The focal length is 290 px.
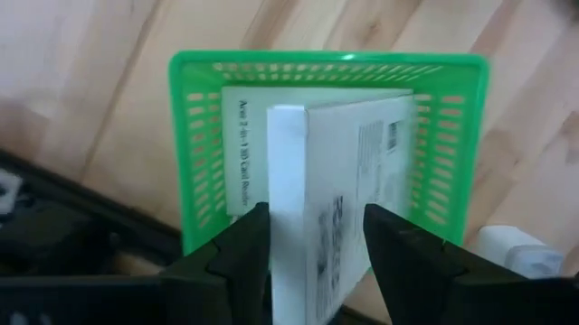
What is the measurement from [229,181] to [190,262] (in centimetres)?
10.9

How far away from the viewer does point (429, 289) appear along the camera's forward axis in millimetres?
66

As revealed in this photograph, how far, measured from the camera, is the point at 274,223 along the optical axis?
96 millimetres

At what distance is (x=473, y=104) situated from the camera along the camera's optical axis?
0.144m

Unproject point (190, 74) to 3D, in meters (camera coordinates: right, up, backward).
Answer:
(-0.048, 0.043, -0.138)

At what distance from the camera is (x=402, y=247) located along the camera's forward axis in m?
0.077

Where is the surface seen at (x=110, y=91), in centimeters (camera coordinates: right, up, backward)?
(-11.6, 4.7, -18.7)

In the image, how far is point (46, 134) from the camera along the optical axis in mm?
192

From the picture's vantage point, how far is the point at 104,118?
0.191 metres

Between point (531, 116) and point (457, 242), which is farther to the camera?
point (531, 116)

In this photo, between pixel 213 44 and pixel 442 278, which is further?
pixel 213 44

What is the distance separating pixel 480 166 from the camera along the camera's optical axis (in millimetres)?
211

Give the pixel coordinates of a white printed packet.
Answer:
(339, 181)

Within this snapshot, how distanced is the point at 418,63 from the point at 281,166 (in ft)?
0.299

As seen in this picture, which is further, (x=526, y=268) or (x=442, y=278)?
(x=526, y=268)

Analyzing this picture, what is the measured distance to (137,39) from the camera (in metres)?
0.180

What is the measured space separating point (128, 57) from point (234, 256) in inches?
6.74

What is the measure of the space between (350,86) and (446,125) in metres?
0.058
